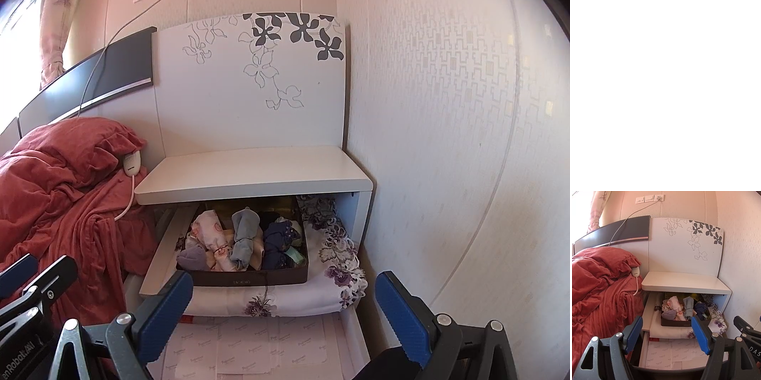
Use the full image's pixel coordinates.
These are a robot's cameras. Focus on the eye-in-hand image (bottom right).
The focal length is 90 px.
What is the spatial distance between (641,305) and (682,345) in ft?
1.174

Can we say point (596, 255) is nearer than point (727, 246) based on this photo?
Yes

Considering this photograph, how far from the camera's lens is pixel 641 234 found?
0.530 metres

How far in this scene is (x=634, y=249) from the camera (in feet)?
1.904

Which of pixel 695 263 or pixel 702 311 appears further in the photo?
pixel 695 263

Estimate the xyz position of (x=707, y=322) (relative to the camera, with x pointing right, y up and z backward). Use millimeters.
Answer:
(226, -200, -424)

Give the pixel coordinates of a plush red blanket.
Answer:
(584, 293)

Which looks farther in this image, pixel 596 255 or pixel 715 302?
pixel 715 302

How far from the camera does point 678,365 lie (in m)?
0.331

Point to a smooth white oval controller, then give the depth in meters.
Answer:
(635, 271), 0.542 meters

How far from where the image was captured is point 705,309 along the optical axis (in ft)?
1.476

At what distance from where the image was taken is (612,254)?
42.5cm

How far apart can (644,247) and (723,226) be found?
648 mm

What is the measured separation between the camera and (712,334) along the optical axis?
0.076m

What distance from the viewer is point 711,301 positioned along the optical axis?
0.617m

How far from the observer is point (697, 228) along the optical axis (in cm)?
50.8

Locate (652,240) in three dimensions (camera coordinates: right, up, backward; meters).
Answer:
(-0.099, 0.309, -0.556)

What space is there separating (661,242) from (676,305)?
418 millimetres

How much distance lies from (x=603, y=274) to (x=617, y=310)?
0.197m
